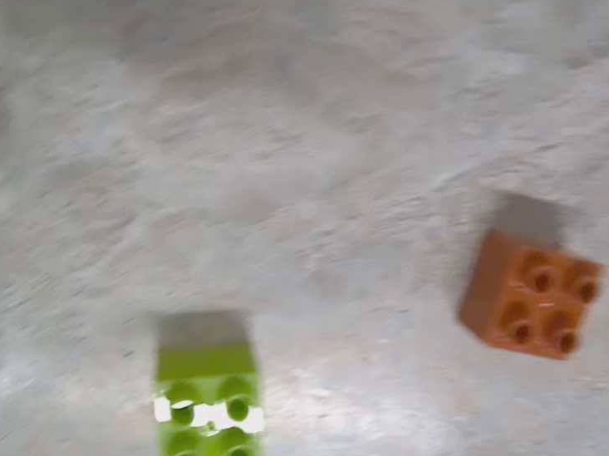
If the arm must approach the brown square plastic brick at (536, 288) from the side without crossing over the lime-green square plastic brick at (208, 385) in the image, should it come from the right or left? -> right
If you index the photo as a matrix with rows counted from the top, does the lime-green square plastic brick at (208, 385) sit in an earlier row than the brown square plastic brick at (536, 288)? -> no
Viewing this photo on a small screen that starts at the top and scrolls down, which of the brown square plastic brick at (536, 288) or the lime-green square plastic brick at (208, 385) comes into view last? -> the lime-green square plastic brick
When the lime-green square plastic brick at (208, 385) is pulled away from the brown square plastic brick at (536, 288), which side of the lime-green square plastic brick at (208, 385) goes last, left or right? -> right
